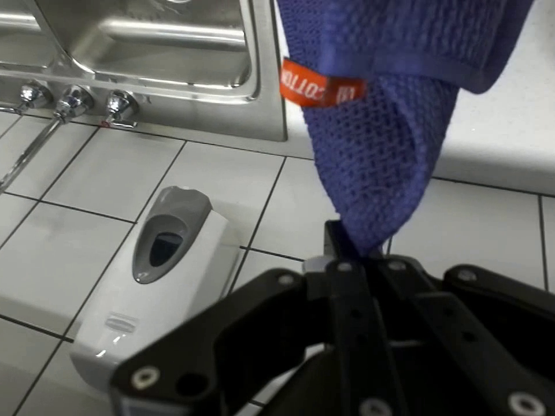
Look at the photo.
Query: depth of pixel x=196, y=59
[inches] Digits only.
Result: 27.8
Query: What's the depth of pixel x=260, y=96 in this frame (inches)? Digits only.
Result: 26.6
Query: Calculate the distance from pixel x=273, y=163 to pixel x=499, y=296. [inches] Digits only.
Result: 26.4
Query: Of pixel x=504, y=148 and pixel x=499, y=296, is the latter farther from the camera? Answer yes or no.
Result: no
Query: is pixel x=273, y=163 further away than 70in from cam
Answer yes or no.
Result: no
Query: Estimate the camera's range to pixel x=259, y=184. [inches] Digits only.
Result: 29.4
